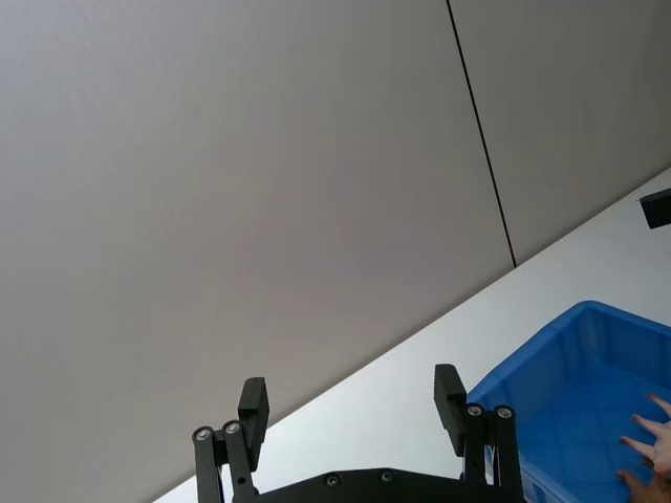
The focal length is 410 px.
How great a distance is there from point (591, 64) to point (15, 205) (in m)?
0.690

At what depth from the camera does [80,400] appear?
41.0 centimetres

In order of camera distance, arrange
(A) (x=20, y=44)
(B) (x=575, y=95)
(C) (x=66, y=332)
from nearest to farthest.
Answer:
(A) (x=20, y=44), (C) (x=66, y=332), (B) (x=575, y=95)

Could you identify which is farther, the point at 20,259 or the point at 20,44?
the point at 20,259

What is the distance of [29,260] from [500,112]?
54.0 cm

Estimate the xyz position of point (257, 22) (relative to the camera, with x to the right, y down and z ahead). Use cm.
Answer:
(-7.6, -21.4, 39.3)

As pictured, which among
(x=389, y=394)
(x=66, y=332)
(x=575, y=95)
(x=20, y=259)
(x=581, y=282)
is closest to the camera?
(x=20, y=259)

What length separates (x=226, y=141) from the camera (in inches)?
16.07

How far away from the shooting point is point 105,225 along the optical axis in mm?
383

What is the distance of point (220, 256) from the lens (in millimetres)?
432

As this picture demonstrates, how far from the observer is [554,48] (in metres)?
0.528

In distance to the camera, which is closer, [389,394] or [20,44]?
[20,44]

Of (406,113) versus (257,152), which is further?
(406,113)

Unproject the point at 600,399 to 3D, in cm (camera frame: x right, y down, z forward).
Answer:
(23.6, 13.8, 36.8)

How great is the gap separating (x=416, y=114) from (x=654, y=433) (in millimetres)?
370

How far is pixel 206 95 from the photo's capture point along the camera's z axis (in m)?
0.391

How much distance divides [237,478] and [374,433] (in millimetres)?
323

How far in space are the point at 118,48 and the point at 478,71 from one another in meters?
0.390

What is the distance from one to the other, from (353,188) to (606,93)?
1.330 ft

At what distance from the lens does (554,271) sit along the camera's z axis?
550mm

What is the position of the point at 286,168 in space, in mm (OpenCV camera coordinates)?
(-53, -82, 437)

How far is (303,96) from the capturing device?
1.399 ft

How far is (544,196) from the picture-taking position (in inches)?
23.08
